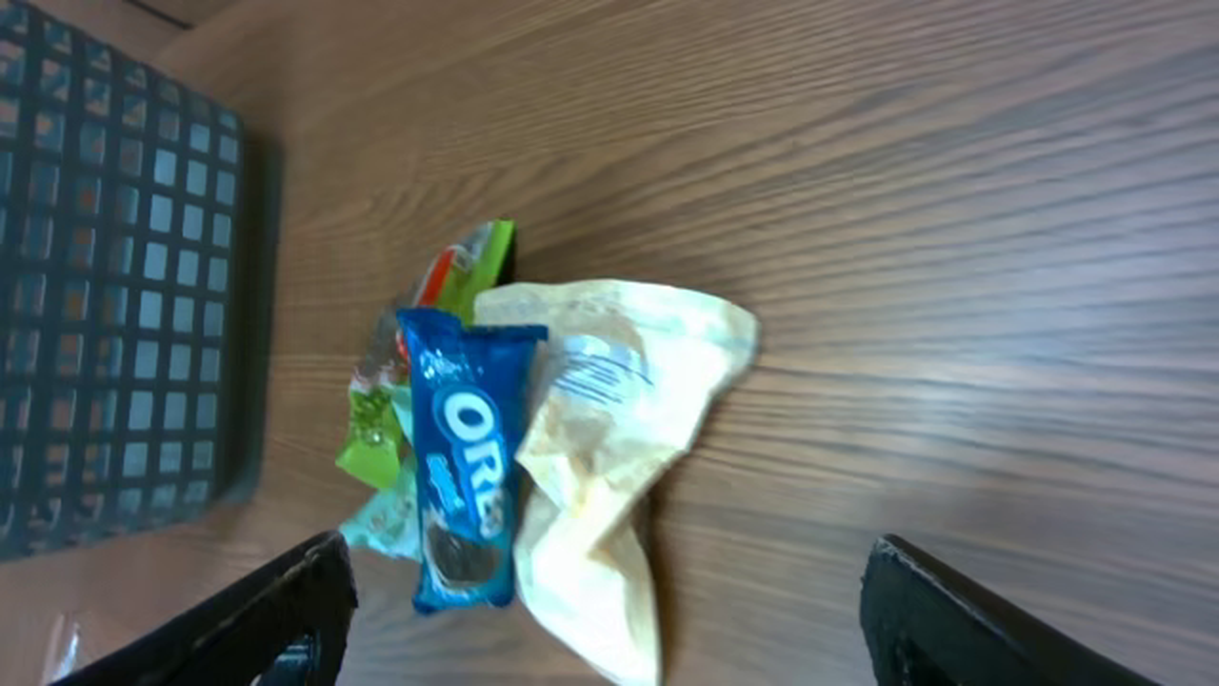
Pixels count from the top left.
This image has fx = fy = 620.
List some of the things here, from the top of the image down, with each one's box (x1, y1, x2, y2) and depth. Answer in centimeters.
dark grey plastic basket: [0, 4, 274, 560]; 44.2 cm
crumpled white paper wrapper: [476, 280, 758, 686]; 28.8 cm
blue Oreo packet: [398, 309, 547, 614]; 25.5 cm
green snack packet: [335, 387, 402, 490]; 34.5 cm

